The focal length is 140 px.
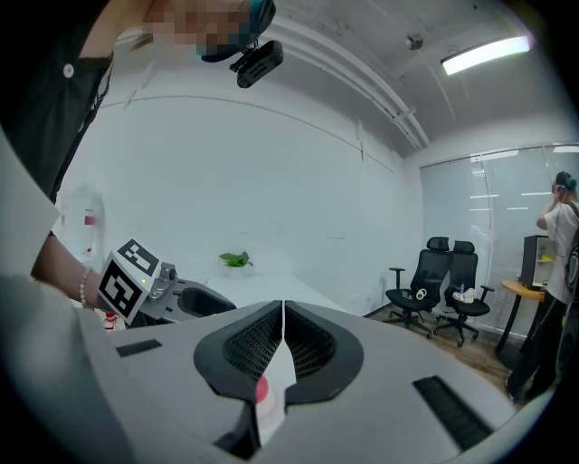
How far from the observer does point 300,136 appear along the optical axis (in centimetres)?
106.5

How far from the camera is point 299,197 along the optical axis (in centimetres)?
108.0

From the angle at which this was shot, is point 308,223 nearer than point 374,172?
Yes

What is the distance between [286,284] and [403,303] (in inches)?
54.62

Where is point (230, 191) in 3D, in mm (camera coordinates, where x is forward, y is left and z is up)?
(871, 400, 278)

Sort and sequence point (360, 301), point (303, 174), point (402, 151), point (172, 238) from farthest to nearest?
1. point (402, 151)
2. point (360, 301)
3. point (303, 174)
4. point (172, 238)

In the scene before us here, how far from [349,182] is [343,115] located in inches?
34.65

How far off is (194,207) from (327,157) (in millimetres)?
1186

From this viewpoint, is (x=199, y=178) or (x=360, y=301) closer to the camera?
(x=199, y=178)

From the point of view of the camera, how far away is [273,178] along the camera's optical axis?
988 mm

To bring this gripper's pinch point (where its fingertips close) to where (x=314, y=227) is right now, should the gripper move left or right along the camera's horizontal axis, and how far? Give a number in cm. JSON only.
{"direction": "right", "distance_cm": 22.3}

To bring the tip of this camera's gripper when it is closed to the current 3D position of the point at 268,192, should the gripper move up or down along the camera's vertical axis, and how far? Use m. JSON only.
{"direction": "up", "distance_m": 0.346}

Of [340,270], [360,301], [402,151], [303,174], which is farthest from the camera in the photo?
[402,151]

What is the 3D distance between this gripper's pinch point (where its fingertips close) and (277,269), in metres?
0.948

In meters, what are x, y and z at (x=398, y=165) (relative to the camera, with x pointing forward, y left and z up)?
(1.772, -1.812, 1.109)

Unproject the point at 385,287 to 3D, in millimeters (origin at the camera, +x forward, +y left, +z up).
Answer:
(1688, -1426, -813)

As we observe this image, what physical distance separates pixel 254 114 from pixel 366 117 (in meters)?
1.666

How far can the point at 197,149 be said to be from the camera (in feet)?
2.496

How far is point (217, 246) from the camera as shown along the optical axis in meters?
0.848

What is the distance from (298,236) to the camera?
1084mm

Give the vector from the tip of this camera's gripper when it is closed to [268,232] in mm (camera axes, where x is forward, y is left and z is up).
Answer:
(881, 144, 53)

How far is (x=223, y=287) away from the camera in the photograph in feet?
2.261

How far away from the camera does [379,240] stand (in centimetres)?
154.3

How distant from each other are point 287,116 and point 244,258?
1.248 m

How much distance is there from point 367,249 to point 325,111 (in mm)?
1625

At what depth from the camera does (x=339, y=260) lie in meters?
1.277
